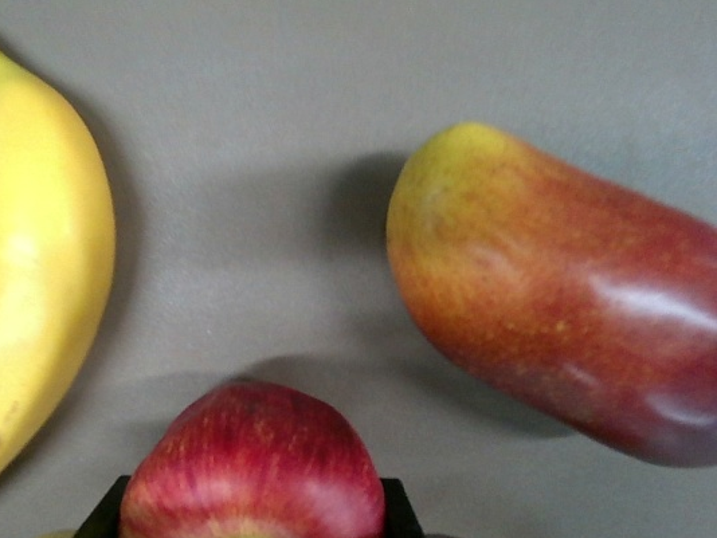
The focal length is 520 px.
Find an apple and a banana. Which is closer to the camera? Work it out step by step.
Apple: pixel (253, 509), depth: about 11.5 cm
Banana: pixel (14, 341), depth: about 14.3 cm
Depths: 11.5 < 14.3
Closer: apple
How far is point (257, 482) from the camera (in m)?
0.116
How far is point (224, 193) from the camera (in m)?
0.171
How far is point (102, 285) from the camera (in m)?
0.156
